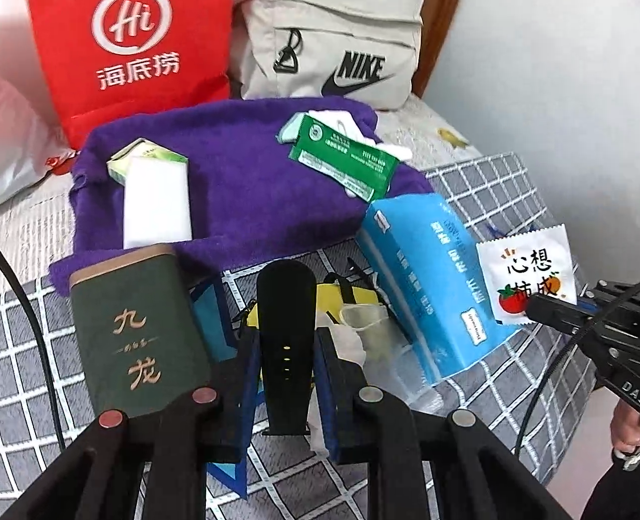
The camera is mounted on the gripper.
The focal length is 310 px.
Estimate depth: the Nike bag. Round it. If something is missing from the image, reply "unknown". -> 35 cm
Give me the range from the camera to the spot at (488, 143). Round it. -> 60 cm
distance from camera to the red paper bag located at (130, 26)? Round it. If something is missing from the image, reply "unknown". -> 20 cm
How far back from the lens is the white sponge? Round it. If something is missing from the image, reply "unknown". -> 21 cm
